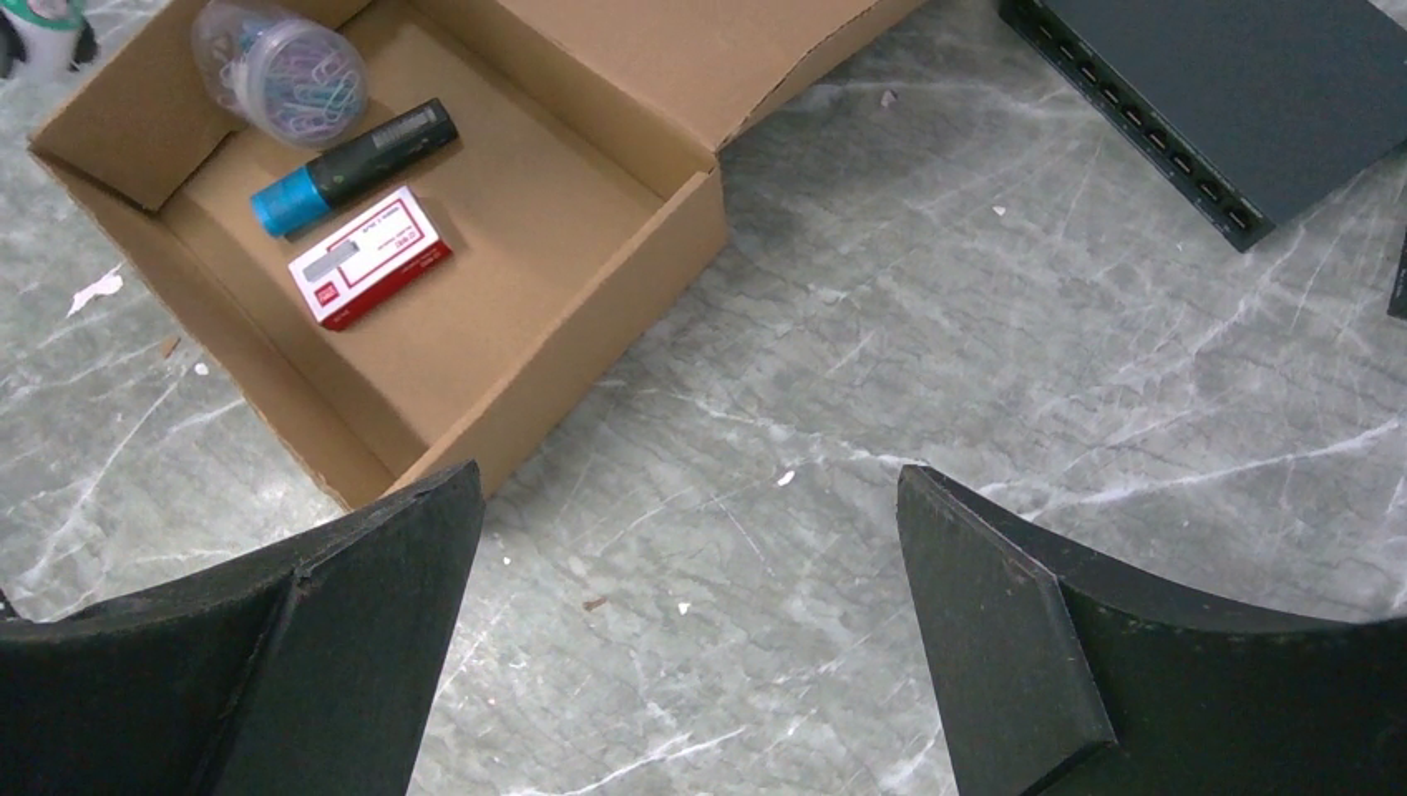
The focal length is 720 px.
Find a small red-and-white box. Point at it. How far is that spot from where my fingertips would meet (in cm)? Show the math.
Where the fingertips would meet: pixel (688, 485), depth ≈ 14.9 cm
Small red-and-white box: pixel (384, 249), depth ≈ 33.6 cm
Ahead = object depth - fingertip depth = 33.6 - 14.9 = 18.7 cm
Right of the fingertips ≈ -15.0 cm
Down from the fingertips ≈ -8.7 cm
Total distance = √(ahead² + right² + down²) = √(18.7² + (-15.0)² + (-8.7)²) = 25.5 cm
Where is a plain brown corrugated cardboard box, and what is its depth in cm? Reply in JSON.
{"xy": [598, 92], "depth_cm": 30.8}
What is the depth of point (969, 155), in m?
0.33
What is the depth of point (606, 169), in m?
0.35
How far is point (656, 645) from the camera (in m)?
0.29
